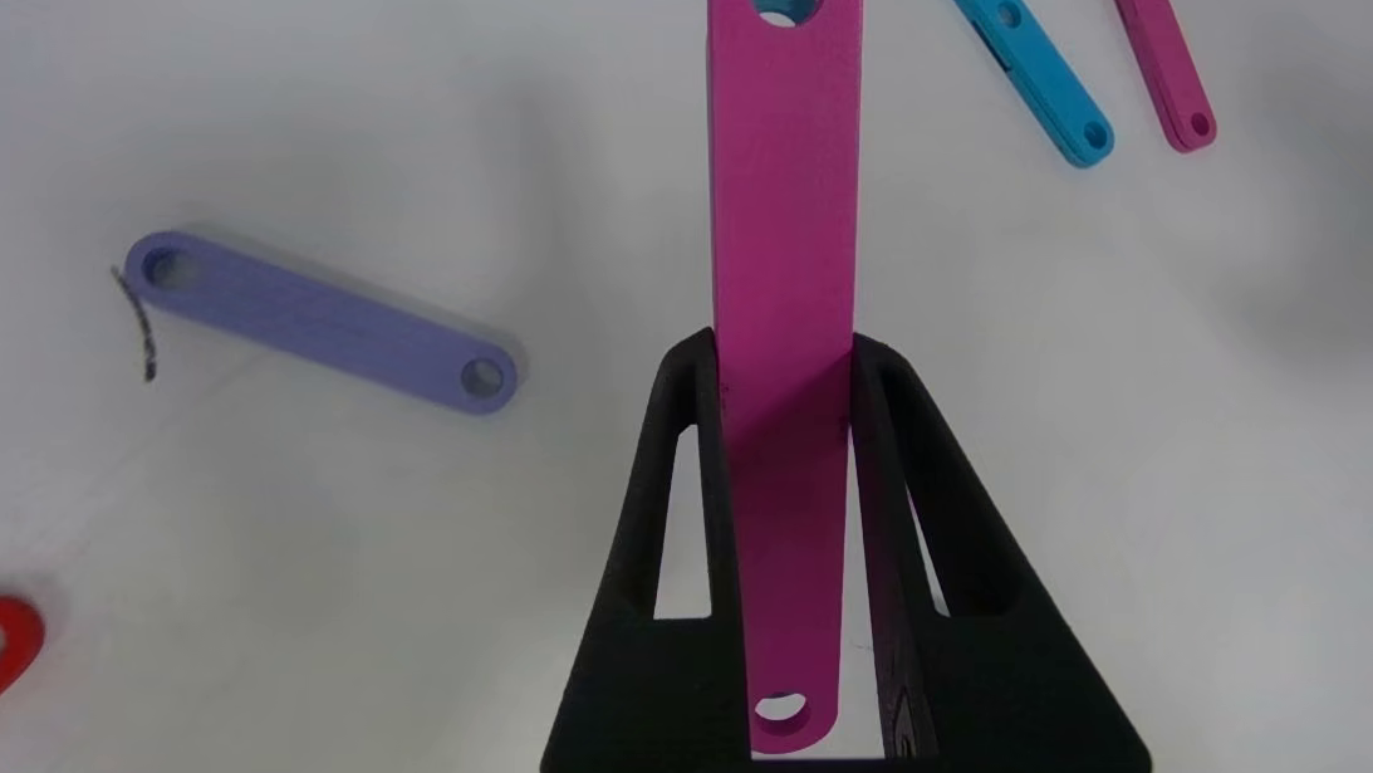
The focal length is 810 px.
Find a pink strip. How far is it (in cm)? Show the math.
Pixel: (785, 201)
Edge pixels: (717, 352), (852, 352)
Span in pixels = 852 − 717 = 135 px
Physical span ≈ 2.0 cm
Distance from the camera = focal length × physical span / span in pixels = 810 × 2.0 / 135 = 12.0 cm
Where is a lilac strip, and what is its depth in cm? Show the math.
Pixel: (320, 324)
Edge pixels: (309, 357), (333, 287)
Span in pixels = √((333 − 309)² + (357 − 287)²) = 74 px
Physical span ≈ 1.7 cm
Distance from the camera = focal length × physical span / span in pixels = 810 × 1.7 / 74 = 18.6 cm
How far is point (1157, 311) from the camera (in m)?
0.288
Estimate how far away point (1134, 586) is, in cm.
26.9
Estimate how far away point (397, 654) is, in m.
0.193
